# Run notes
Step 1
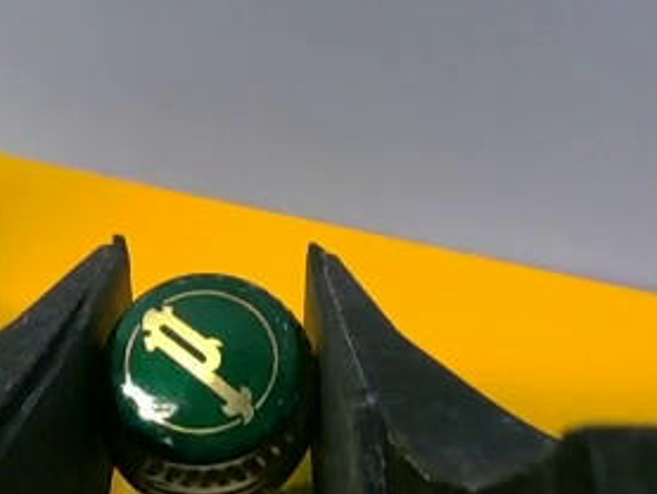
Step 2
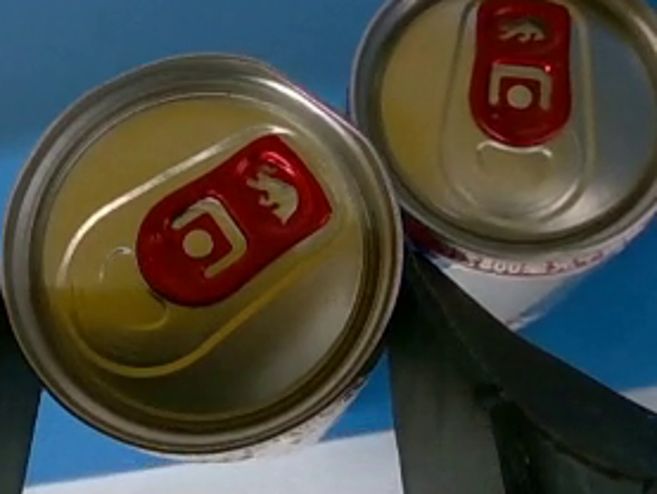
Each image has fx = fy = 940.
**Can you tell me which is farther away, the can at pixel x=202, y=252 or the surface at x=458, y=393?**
the can at pixel x=202, y=252

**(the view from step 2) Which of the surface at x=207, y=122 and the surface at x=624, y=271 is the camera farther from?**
the surface at x=624, y=271

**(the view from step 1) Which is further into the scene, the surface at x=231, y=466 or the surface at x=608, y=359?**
the surface at x=608, y=359

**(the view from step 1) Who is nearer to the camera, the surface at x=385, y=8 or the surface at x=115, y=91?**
the surface at x=385, y=8

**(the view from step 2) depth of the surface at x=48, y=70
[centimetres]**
29.1 cm

